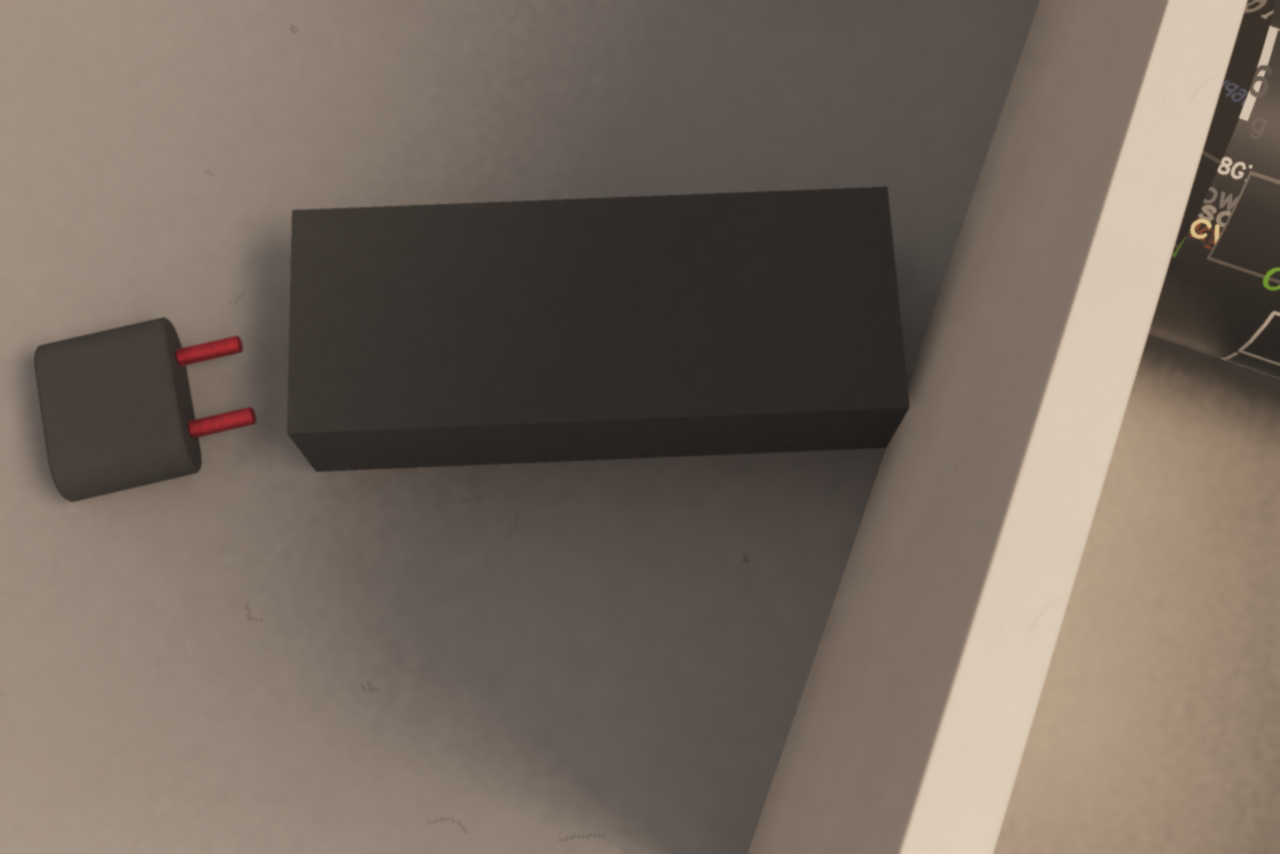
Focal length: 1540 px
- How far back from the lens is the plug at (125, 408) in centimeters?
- 36.5 cm.
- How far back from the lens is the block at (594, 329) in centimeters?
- 35.5 cm.
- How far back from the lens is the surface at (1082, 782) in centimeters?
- 35.5 cm.
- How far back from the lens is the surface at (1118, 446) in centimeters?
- 37.9 cm.
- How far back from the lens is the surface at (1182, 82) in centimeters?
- 16.4 cm.
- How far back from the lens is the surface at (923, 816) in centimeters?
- 14.2 cm.
